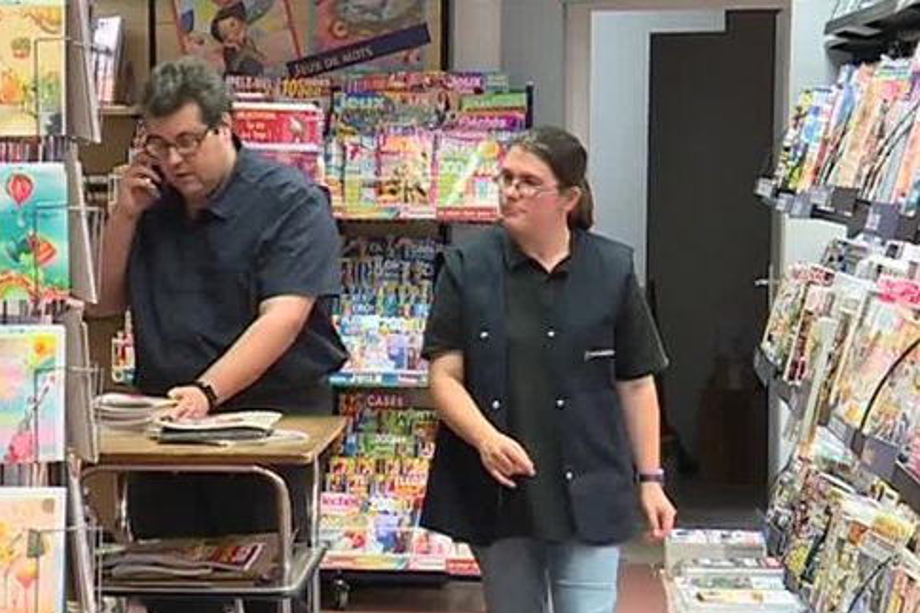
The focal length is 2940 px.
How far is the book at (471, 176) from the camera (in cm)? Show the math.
Endpoints: (469, 131), (469, 221)
True size ≈ 32.6 cm
Apparent size = 221 − 131 = 90 px
Distance from the camera = focal length × true size / apparent size = 2940 × 32.6 / 90 = 1064.9 cm
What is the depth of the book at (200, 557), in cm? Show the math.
Endpoints: (102, 561), (277, 556)
True size ≈ 36.4 cm
Apparent size = √((277 − 102)² + (561 − 556)²) = 175 px
Distance from the camera = focal length × true size / apparent size = 2940 × 36.4 / 175 = 611.5 cm
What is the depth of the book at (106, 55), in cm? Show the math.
Endpoints: (106, 16), (106, 105)
True size ≈ 34.0 cm
Apparent size = 105 − 16 = 89 px
Distance from the camera = focal length × true size / apparent size = 2940 × 34.0 / 89 = 1123.1 cm
